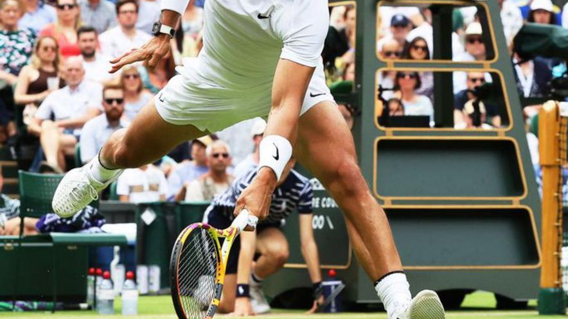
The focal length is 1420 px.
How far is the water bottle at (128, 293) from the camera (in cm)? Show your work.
Edge pixels: (129, 271), (129, 315)
Physical span ≈ 35.0 cm
Span in the image = 315 − 271 = 44 px
Depth = focal length × physical span ÷ span in the image = 1420 × 35.0 ÷ 44 = 1129.5 cm
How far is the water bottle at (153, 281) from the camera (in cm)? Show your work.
Edge pixels: (154, 264), (154, 294)
Physical span ≈ 28.3 cm
Span in the image = 294 − 264 = 30 px
Depth = focal length × physical span ÷ span in the image = 1420 × 28.3 ÷ 30 = 1339.5 cm
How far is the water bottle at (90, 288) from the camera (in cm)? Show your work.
Edge pixels: (91, 268), (91, 309)
Physical span ≈ 35.7 cm
Span in the image = 309 − 268 = 41 px
Depth = focal length × physical span ÷ span in the image = 1420 × 35.7 ÷ 41 = 1236.4 cm
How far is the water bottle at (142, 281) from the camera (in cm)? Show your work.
Edge pixels: (142, 265), (142, 294)
Physical span ≈ 28.1 cm
Span in the image = 294 − 265 = 29 px
Depth = focal length × physical span ÷ span in the image = 1420 × 28.1 ÷ 29 = 1375.9 cm
